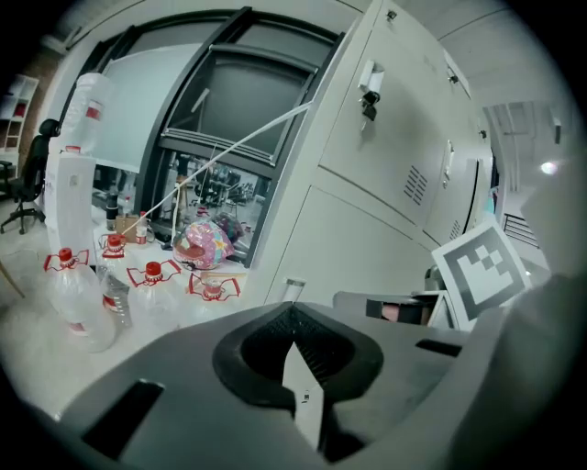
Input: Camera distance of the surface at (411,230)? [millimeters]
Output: 248
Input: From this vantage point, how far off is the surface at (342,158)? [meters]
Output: 0.187
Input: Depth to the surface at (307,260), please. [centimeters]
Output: 22.2
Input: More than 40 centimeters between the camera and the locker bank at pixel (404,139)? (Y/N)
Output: N
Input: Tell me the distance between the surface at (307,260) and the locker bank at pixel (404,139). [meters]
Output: 0.293
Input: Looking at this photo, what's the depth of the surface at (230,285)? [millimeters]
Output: 555
